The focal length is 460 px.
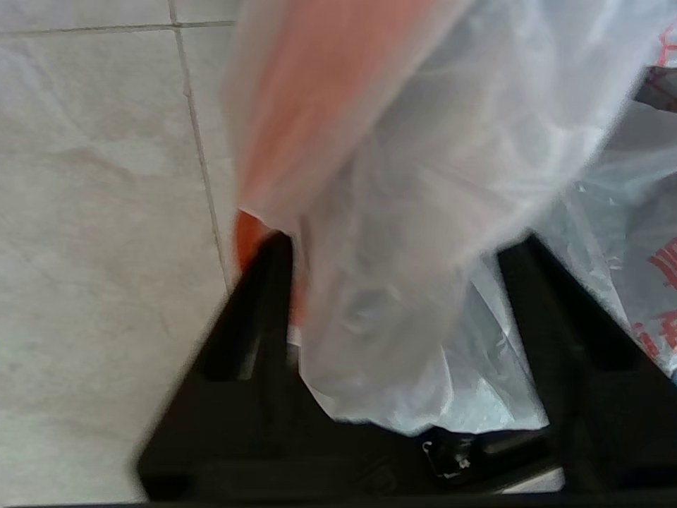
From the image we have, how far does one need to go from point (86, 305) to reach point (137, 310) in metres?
0.043

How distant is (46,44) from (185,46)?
82mm

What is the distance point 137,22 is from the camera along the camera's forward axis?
300 millimetres

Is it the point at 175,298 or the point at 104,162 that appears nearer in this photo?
the point at 104,162

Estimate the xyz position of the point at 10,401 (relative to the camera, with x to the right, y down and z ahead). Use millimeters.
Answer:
(-327, 147, 464)

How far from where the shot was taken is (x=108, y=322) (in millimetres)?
446

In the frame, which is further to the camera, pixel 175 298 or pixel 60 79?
pixel 175 298

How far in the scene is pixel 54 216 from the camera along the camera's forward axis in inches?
14.29

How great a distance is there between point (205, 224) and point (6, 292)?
0.169 m

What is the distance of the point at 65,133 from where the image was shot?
12.90 inches

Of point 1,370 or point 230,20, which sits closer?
point 230,20

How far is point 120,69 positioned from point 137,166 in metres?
0.074

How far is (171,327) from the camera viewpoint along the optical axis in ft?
1.572

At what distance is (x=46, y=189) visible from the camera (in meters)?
0.348

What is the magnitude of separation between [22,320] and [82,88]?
22.3 centimetres

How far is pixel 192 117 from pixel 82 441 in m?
0.419

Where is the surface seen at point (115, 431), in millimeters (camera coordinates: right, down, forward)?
(-266, 212, 549)

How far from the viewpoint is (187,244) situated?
42.2 centimetres

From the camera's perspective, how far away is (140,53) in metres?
0.312

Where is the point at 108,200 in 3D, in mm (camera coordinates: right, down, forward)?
(-183, -42, 370)

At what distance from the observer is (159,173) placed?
37.0 centimetres
